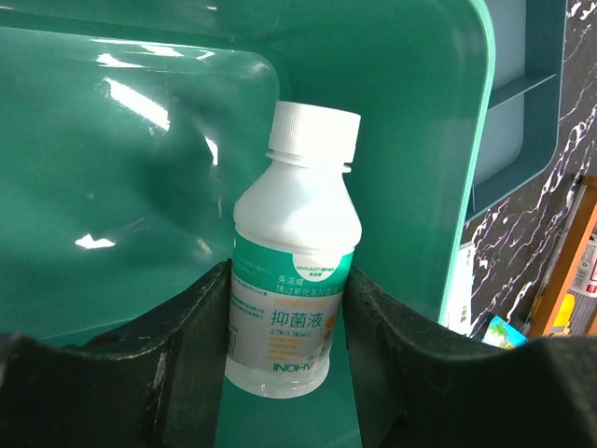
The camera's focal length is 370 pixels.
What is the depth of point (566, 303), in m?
0.44
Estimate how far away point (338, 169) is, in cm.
11.6
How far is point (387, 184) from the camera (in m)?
0.15
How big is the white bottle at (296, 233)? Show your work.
Physical span ~ 9.8 cm
Edges: (288, 397), (304, 105)
Span in the image = sqrt((304 - 288)**2 + (397 - 105)**2) = 292 px
